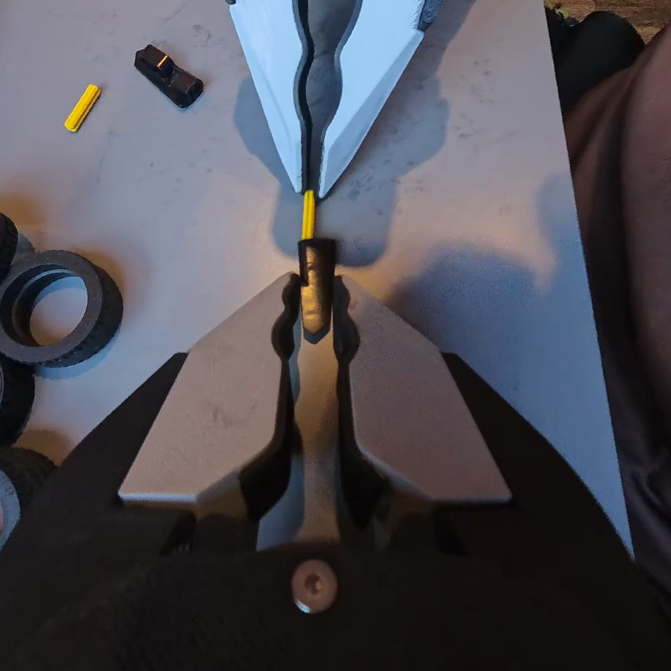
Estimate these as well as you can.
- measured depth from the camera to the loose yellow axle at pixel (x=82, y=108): 0.159 m
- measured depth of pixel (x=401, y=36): 0.116 m
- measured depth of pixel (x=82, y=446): 0.071 m
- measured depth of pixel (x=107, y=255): 0.152 m
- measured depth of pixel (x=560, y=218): 0.163 m
